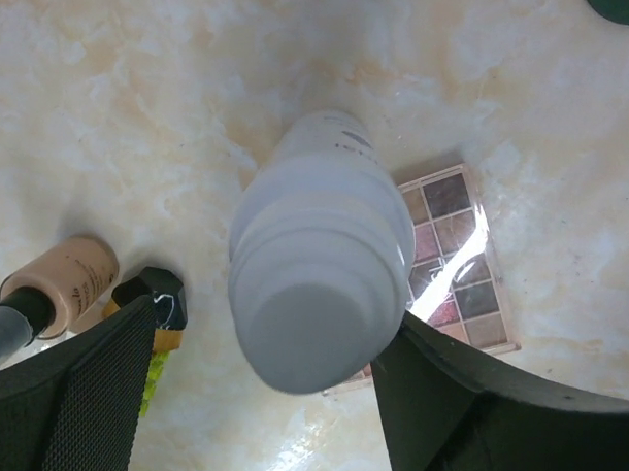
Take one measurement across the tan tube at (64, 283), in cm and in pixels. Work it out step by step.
True size ≈ 3.5 cm
Edge pixels: (39, 256), (88, 309)
Size in pixels = √((88 - 39)² + (309 - 256)²) = 72 px
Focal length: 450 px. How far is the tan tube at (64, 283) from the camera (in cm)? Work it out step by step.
Distance = focal length × true size / size in pixels = 450 × 3.5 / 72 = 21.9 cm
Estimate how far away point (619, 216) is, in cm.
20.2
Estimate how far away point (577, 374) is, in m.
0.234
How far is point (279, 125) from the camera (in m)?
0.210
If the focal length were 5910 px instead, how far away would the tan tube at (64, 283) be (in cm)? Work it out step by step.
Distance = focal length × true size / size in pixels = 5910 × 3.5 / 72 = 287.3 cm
